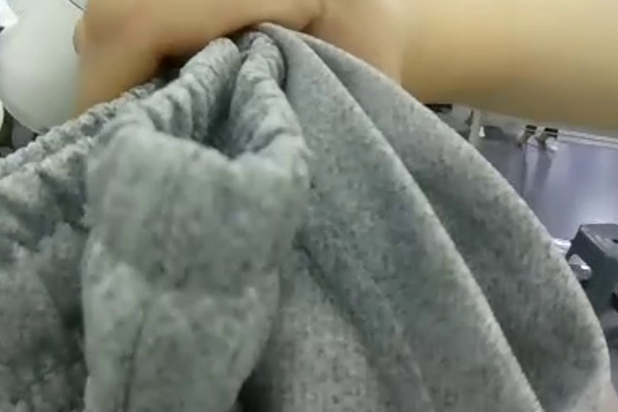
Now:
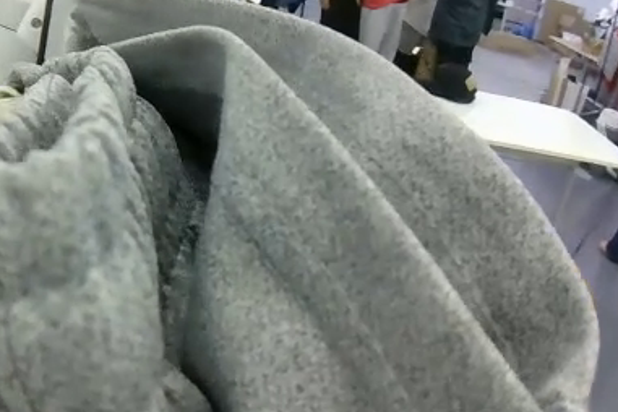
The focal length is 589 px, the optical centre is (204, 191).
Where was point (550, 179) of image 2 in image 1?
out of view
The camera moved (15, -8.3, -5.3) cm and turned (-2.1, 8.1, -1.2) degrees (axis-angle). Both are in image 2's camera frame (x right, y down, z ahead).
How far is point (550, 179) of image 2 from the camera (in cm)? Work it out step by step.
Same point in image 1: out of view, so can't triangulate
Estimated depth: about 366.5 cm
